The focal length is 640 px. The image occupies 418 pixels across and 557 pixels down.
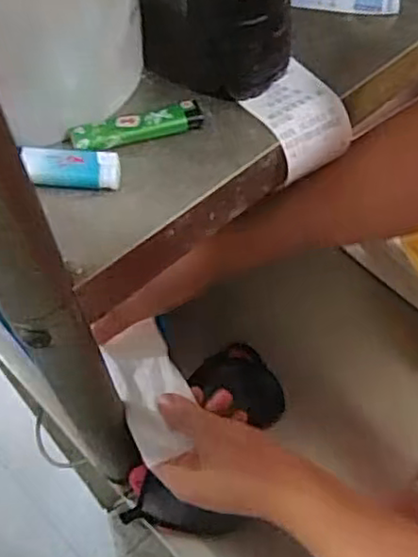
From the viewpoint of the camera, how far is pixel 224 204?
39.0 centimetres

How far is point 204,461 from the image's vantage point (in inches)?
17.73

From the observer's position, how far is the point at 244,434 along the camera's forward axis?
1.484 feet

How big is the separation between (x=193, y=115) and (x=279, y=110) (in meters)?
0.055

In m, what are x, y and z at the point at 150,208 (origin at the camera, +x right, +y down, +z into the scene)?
(-0.032, -0.039, 0.367)

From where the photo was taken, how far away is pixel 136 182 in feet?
1.232

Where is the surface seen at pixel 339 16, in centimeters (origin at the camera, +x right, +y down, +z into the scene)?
(9.5, -18.7, 46.2)

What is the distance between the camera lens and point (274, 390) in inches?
22.92

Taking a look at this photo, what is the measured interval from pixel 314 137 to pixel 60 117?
0.505ft

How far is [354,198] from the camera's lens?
43.2cm

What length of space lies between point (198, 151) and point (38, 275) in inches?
5.19

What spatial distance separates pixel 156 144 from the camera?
1.285 ft

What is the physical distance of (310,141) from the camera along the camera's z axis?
404 mm

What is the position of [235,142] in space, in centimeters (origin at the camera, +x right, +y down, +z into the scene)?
(1.7, -8.2, 39.5)

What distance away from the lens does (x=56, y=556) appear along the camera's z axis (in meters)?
1.293
